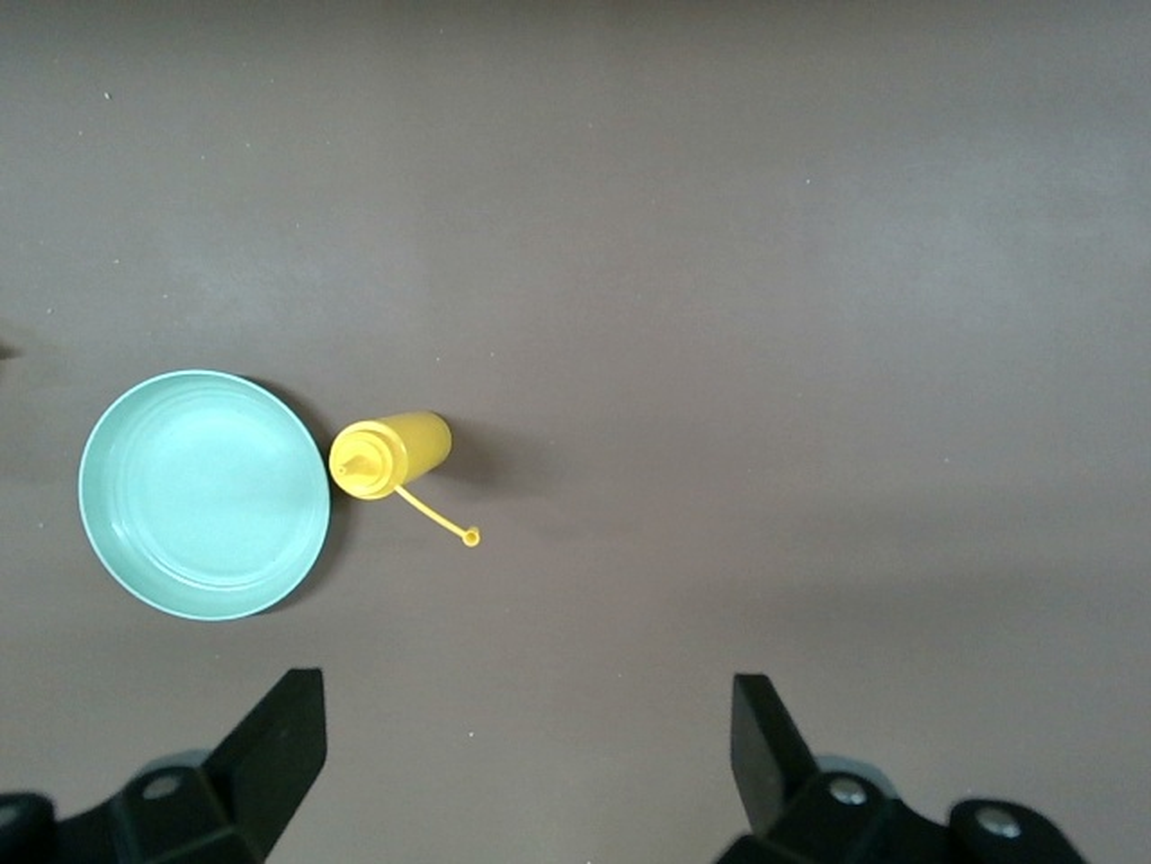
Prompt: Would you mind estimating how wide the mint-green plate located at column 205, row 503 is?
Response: approx. 197 mm

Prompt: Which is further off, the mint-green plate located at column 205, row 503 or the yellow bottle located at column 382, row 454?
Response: the mint-green plate

